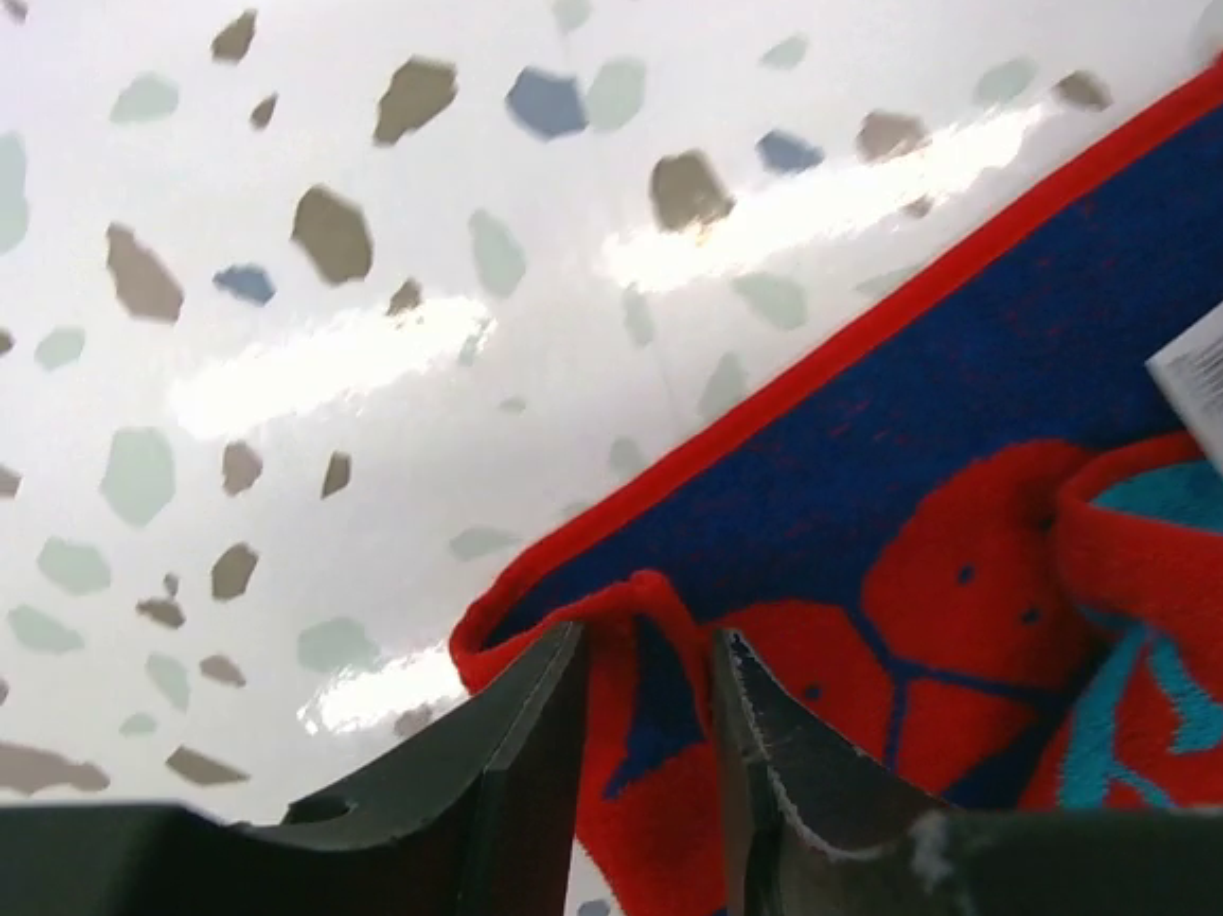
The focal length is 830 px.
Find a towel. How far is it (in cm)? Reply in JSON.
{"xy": [863, 518], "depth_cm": 16.6}
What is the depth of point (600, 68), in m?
0.15
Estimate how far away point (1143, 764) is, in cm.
13.5
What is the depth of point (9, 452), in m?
0.17
